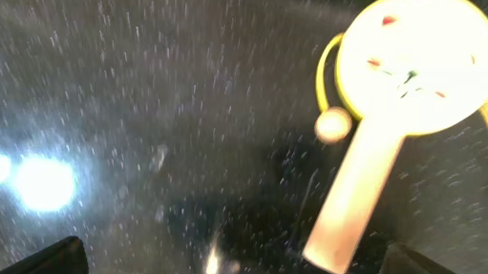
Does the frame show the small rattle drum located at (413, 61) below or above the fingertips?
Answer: above
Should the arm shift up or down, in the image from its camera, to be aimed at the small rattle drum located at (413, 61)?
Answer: up
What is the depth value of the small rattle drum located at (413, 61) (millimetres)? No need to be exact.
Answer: 104 millimeters
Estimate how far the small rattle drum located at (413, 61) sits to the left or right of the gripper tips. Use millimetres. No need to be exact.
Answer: 59 millimeters to the right
